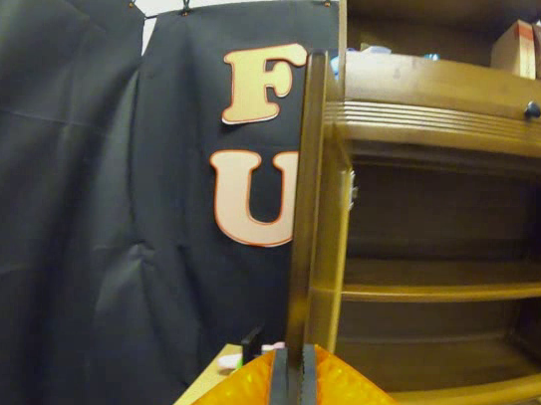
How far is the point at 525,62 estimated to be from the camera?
19.43 inches

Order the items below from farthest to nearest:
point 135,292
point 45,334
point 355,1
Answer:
point 135,292 → point 355,1 → point 45,334

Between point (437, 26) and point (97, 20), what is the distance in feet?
3.593

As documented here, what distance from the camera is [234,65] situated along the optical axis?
102.5 cm

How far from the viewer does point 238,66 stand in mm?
1022

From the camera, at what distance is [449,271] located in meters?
0.552

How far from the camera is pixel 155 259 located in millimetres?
999

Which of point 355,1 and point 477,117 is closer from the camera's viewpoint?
point 477,117

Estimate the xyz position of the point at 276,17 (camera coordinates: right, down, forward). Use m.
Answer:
(0.008, -0.809, 1.036)

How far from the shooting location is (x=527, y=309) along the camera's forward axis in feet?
1.986

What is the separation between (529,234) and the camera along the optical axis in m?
0.642

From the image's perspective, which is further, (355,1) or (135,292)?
(135,292)

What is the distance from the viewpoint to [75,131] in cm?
74.0

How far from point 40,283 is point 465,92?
3.187 ft

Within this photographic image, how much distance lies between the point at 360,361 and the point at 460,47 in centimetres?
105.5

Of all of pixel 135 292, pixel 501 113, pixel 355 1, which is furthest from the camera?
pixel 135 292

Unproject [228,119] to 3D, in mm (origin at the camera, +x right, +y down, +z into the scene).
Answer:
(-143, -314, 1032)

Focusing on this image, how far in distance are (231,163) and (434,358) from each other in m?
0.885

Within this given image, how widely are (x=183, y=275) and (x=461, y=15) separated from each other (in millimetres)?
1337

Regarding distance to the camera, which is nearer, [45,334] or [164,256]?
[45,334]

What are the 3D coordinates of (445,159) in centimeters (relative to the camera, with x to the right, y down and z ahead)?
(24.9, -7.0, 40.1)

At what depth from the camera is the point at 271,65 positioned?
0.995 m

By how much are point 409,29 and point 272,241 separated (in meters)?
0.892
